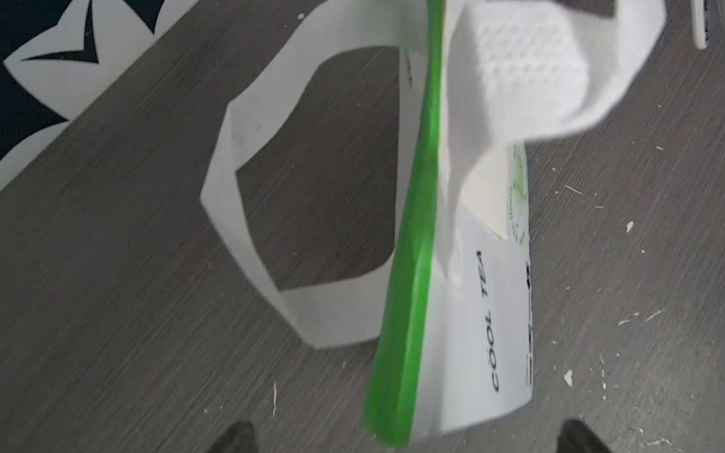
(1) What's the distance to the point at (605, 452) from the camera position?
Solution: 81 millimetres
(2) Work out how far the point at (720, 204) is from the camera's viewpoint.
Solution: 368 millimetres
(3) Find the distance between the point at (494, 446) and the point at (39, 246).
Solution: 434 millimetres
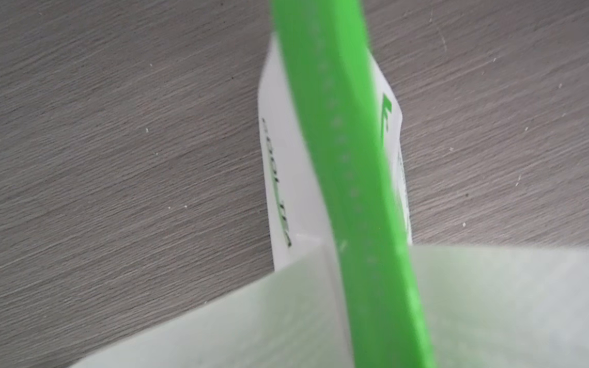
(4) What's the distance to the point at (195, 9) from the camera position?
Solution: 328 millimetres
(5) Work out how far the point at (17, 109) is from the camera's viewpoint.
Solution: 347 millimetres
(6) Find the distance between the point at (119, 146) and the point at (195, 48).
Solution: 107 millimetres
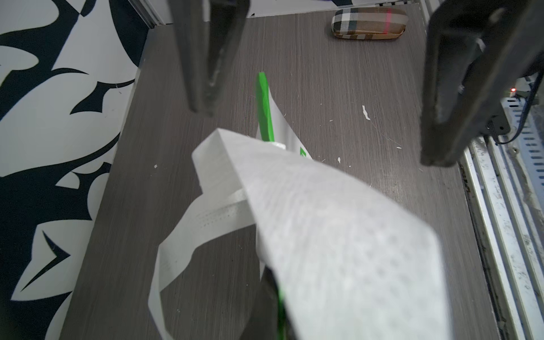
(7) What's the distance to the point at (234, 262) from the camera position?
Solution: 335 millimetres
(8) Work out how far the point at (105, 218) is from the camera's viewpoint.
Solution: 388 millimetres
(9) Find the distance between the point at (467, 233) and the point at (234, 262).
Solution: 391 millimetres
